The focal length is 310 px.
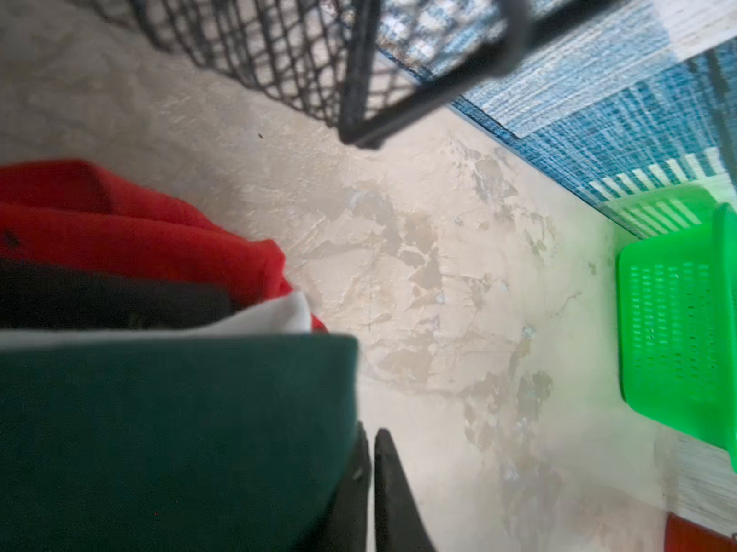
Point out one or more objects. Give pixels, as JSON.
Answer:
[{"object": "green shirt", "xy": [138, 430]}]

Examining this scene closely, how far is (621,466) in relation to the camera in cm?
37.6

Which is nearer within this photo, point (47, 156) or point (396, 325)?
point (47, 156)

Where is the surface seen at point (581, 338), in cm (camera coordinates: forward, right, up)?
(32.9, 22.8, -6.2)

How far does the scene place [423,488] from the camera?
188mm

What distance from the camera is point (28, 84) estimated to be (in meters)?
0.10

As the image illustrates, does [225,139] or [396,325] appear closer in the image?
[225,139]

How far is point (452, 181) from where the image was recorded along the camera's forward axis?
21.7 centimetres

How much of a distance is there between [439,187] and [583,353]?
255 mm

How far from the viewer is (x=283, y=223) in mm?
145

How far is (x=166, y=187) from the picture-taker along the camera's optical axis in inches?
4.68

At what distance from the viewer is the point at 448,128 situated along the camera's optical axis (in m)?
0.22

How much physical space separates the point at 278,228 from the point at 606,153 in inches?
13.30

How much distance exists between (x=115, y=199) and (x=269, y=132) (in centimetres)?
6.9

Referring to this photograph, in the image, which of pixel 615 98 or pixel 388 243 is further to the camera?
pixel 615 98

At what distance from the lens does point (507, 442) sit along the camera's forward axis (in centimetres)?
24.1

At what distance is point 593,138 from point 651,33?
106mm

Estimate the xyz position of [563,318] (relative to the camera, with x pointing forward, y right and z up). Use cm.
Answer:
(30.6, 19.4, -3.9)
